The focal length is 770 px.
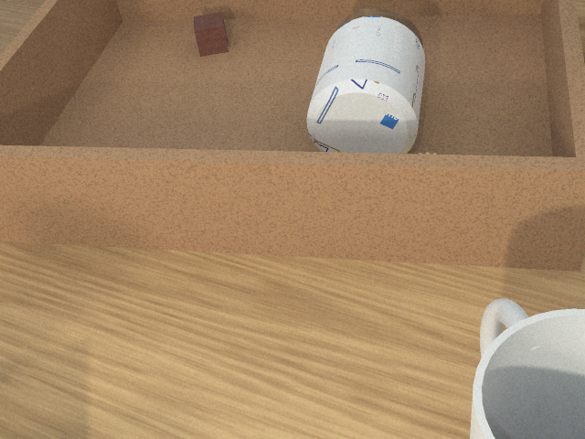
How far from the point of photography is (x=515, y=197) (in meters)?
0.412

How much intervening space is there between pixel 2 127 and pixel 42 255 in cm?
10.6

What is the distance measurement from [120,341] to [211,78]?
0.268 m

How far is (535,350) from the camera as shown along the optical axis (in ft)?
0.998

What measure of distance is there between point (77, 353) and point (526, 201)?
0.873ft

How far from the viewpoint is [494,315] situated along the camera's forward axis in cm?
32.4

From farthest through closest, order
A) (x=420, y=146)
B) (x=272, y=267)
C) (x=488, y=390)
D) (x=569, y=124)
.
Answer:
(x=420, y=146), (x=272, y=267), (x=569, y=124), (x=488, y=390)

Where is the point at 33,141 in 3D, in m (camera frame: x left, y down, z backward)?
(0.198, -0.060, -0.586)

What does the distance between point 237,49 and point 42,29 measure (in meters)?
0.161

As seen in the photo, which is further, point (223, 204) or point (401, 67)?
point (401, 67)

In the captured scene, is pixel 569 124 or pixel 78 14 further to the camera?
pixel 78 14

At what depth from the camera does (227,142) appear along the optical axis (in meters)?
0.568

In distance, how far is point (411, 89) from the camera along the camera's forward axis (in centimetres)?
49.4

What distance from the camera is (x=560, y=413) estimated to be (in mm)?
337

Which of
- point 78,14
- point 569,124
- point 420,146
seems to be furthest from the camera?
point 78,14

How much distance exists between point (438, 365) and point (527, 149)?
0.614 ft

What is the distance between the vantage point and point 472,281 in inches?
17.55

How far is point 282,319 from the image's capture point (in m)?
0.442

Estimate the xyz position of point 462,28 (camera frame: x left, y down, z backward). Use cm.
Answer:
(-14.2, -15.9, -64.2)

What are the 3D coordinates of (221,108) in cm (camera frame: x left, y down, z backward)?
(5.5, -8.7, -60.1)

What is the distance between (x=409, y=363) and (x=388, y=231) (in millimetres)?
80

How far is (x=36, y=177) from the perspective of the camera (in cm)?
47.2
